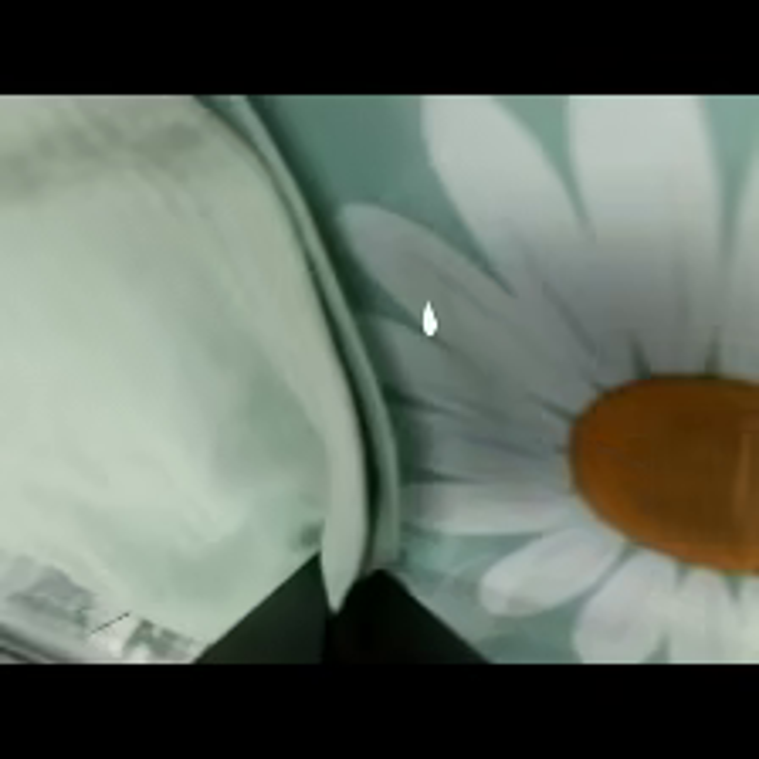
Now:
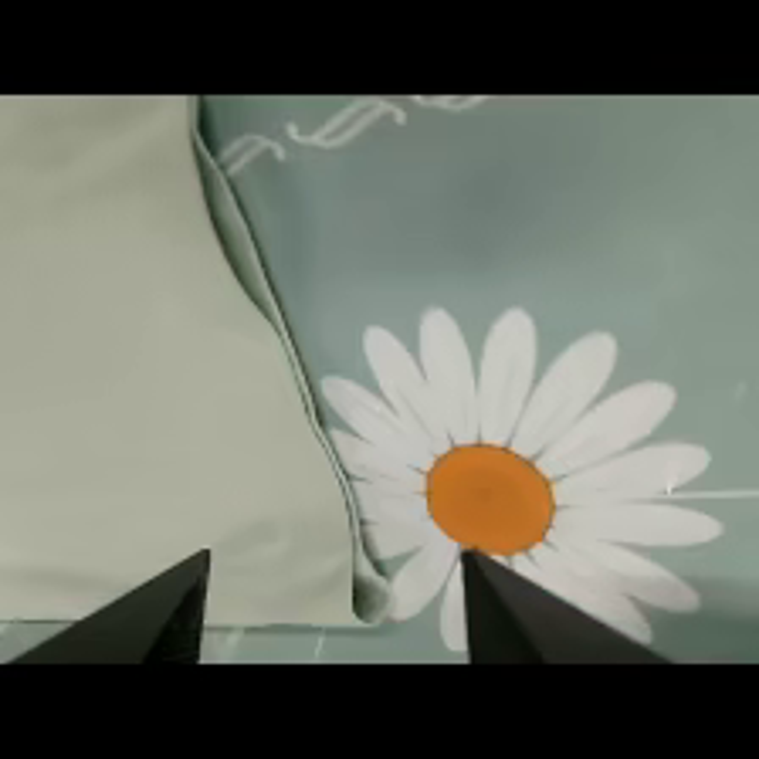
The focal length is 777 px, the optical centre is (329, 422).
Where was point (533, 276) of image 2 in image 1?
out of view
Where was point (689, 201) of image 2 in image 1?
out of view
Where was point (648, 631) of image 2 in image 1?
out of view
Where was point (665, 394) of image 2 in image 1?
out of view
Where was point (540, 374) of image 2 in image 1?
out of view
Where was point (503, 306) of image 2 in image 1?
out of view
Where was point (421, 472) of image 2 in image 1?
[563, 414]
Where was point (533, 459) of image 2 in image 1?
out of view
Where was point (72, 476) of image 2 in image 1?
out of view
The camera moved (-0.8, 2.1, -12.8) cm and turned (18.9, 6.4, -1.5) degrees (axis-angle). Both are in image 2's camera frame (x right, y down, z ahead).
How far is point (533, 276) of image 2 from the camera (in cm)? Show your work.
Same point in image 1: out of view, so can't triangulate
Depth ~ 19.6 cm
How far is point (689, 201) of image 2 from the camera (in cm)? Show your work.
Same point in image 1: out of view, so can't triangulate
Depth ~ 17.5 cm
